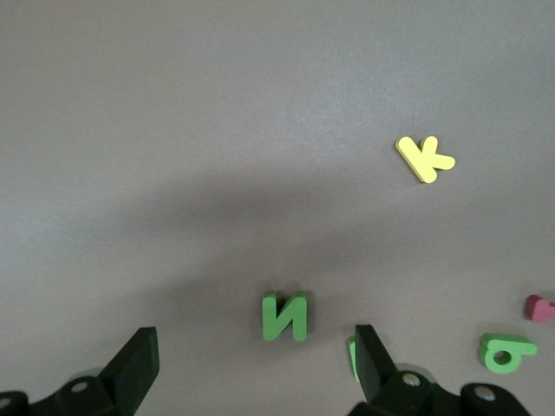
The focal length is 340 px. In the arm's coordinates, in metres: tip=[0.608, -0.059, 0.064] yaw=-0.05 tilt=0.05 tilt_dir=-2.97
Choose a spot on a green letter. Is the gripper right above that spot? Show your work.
Green letter: at (293, 312)
Spot straight below the gripper: (267, 284)
Gap right in the image ≈ 0.018 m
Gap up in the image ≈ -0.017 m
Image right, in the arm's axes = (cos(yaw), sin(yaw)) = (cos(-0.05), sin(-0.05)) = (0.999, -0.050)
Image up, in the arm's axes = (-sin(yaw), cos(yaw)) = (0.050, 0.999)
Move = gap right × image right + gap up × image up = 0.018 × (0.999, -0.050) + (-0.017) × (0.050, 0.999) = (0.017, -0.018) m
Goal = tip + move = (0.608, -0.059) + (0.017, -0.018) = (0.625, -0.077) m
Distance to move = √(0.017² + (-0.018)²) = 0.025 m
Lined up (within 0.02 m)? 0.025 ≥ 0.02, so no
